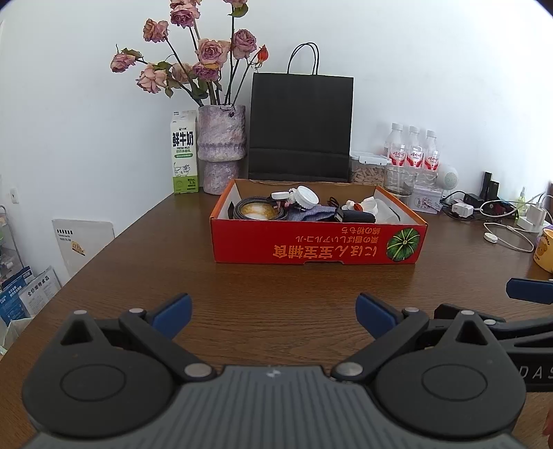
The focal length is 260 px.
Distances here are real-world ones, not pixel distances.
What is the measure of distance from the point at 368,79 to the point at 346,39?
140 mm

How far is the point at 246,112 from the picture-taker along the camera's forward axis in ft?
2.23

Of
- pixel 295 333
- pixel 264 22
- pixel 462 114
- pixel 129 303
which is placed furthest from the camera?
pixel 462 114

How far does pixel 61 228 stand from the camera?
90.5cm

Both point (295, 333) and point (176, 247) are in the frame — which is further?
point (176, 247)

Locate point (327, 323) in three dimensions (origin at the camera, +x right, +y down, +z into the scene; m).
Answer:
(0.058, 0.102, 0.268)

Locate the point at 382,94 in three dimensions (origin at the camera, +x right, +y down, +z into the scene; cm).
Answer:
(31.6, -40.3, 63.5)

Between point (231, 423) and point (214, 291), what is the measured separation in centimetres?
28.6

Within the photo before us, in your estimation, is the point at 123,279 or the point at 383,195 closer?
the point at 123,279

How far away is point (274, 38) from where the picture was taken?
589 millimetres

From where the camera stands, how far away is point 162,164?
768mm

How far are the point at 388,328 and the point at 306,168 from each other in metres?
0.58

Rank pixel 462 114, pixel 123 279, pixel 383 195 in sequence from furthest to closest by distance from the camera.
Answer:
pixel 462 114
pixel 383 195
pixel 123 279

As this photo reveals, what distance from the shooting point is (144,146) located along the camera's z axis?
2.444ft

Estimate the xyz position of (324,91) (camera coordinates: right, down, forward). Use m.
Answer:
(0.122, -0.342, 0.554)

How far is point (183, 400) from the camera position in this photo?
0.149 ft

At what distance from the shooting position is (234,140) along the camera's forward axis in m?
0.62

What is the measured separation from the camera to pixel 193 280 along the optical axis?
334mm

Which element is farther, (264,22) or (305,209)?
(264,22)

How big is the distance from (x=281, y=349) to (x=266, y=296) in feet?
0.28

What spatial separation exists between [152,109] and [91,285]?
2.052ft

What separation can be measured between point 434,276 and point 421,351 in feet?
1.17

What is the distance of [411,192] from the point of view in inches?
22.71
